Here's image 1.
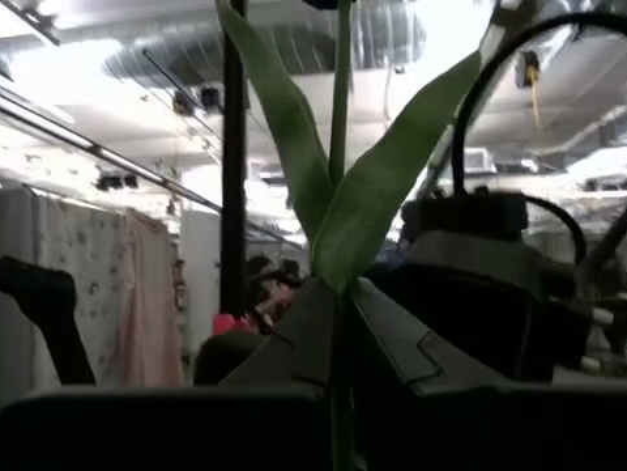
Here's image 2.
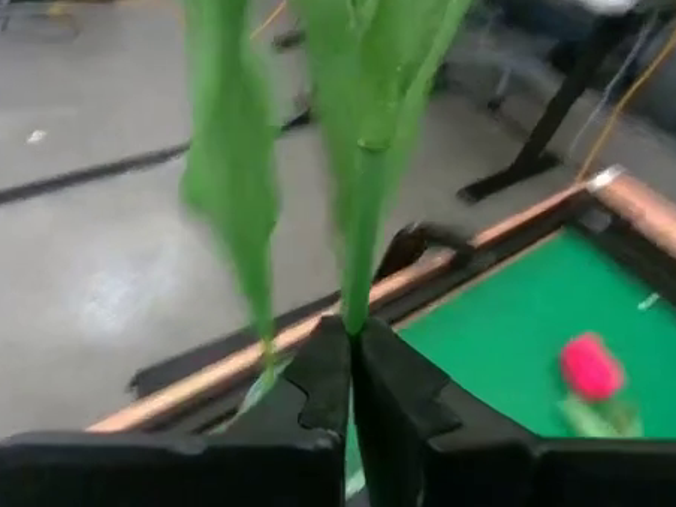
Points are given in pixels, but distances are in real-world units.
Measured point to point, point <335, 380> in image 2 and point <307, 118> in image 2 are 7.5 feet apart.
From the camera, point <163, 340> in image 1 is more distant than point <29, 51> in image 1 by 1.9 feet.
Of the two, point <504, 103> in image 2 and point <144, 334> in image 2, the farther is point <504, 103> in image 2.
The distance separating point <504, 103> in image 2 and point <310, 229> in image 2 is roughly 5.2 feet.
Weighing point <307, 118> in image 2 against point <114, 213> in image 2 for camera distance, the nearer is point <114, 213> in image 2.
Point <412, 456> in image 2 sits 0.2 feet from the camera.
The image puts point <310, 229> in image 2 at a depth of 5.8 feet.
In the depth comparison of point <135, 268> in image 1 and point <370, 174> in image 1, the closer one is point <370, 174> in image 1.
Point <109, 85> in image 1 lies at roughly 8.4 feet from the camera.
